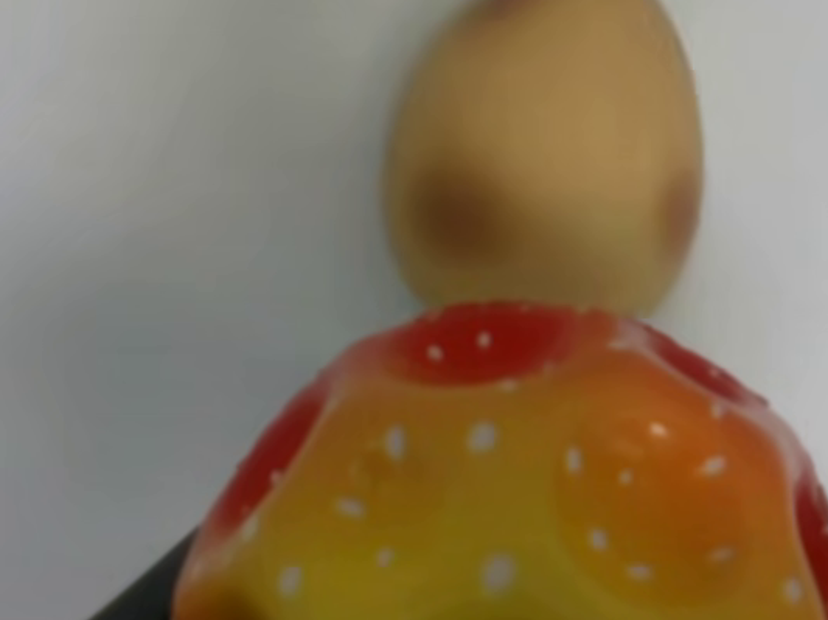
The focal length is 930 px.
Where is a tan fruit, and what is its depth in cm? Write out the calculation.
Pixel: (541, 148)
Endpoints: (391, 131), (703, 146)
Size in pixels = sqrt((703 - 391)^2 + (146 - 131)^2) = 312 px
True size ≈ 5.7 cm
Depth = focal length * true size / size in pixels = 930 * 5.7 / 312 = 17.0 cm
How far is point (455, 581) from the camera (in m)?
0.07
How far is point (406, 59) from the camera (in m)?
0.21
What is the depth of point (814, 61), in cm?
21.1
